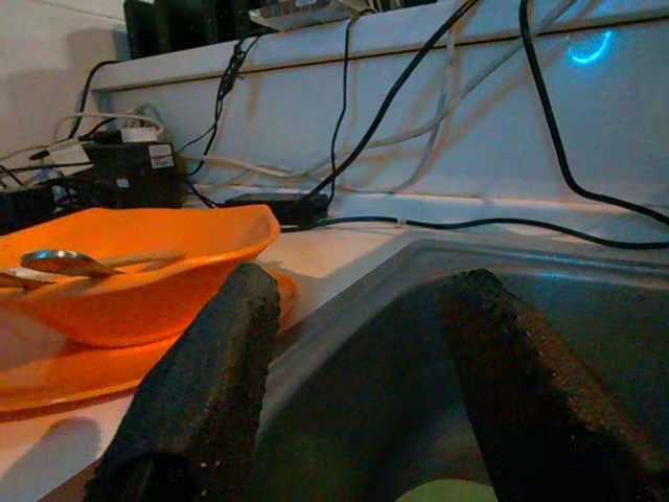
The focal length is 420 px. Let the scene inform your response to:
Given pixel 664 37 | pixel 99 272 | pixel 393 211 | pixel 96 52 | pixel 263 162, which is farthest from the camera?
pixel 96 52

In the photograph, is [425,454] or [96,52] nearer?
[425,454]

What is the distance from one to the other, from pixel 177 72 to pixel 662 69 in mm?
587

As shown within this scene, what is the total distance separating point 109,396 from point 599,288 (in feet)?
1.170

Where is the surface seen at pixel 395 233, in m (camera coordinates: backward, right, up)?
(-0.467, 0.067, 0.014)

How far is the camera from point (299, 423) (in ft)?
0.706

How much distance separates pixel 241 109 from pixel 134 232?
0.308 m

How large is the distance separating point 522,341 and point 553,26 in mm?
399

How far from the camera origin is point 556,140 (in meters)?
0.339

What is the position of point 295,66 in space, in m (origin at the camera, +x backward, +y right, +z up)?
(-0.521, -0.050, 0.225)

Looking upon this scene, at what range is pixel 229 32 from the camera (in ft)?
2.113

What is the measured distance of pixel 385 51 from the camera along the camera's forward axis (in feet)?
1.486

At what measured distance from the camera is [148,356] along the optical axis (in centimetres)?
23.3

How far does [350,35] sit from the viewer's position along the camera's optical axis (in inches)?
18.12

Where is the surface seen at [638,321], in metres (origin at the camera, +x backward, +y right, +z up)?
(-0.331, 0.241, -0.060)

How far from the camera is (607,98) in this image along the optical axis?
14.42 inches

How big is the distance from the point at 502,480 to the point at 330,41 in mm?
487

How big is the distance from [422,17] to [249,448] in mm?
442

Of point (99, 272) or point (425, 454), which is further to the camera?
point (425, 454)

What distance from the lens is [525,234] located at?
0.430m

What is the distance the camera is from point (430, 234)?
45.4 centimetres

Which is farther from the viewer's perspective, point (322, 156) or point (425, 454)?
point (322, 156)

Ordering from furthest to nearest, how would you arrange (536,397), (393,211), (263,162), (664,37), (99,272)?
(263,162) → (393,211) → (664,37) → (99,272) → (536,397)
